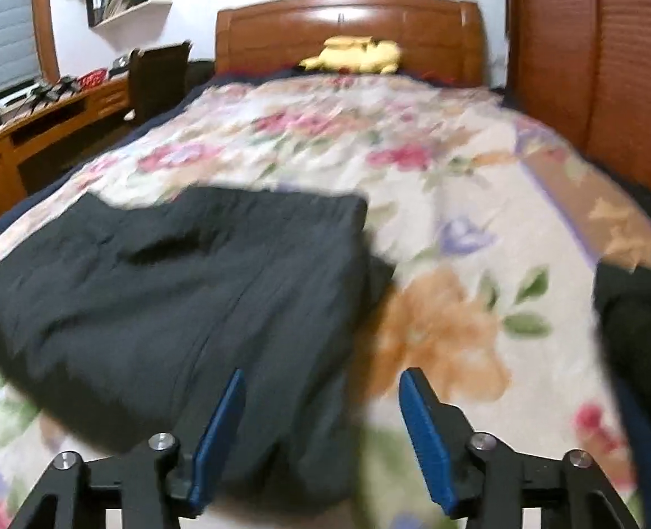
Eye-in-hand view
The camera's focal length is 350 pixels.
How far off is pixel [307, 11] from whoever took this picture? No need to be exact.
Roughly 1.5 m
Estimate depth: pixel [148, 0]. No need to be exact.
Roughly 1.4 m
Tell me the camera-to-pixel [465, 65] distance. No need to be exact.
Roughly 1.5 m
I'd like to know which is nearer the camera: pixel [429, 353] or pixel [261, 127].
Pixel [429, 353]
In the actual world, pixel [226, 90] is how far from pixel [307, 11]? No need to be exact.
Roughly 0.7 m
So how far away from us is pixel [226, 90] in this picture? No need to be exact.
Roughly 1.4 m
